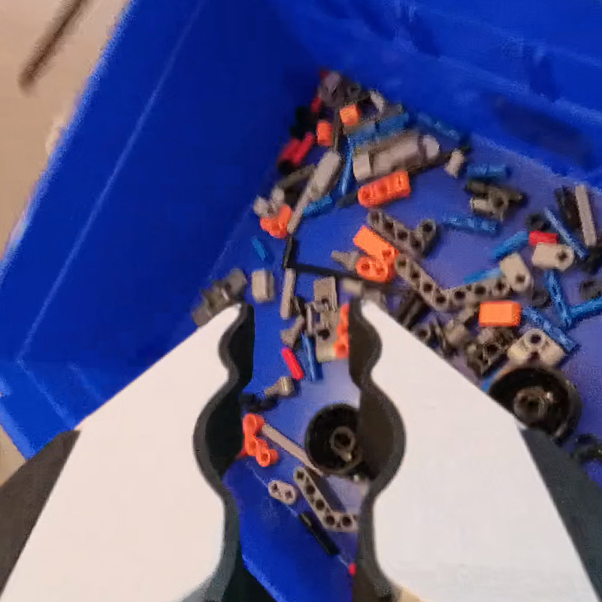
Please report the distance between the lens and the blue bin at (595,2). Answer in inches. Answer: The blue bin at (595,2) sits about 5.9 inches away.
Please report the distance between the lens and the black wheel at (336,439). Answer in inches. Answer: The black wheel at (336,439) sits about 9.8 inches away.
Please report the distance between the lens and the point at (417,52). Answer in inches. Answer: The point at (417,52) sits about 9.0 inches away.
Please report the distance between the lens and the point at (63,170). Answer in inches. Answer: The point at (63,170) sits about 10.0 inches away.
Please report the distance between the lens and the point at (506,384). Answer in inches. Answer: The point at (506,384) sits about 8.7 inches away.
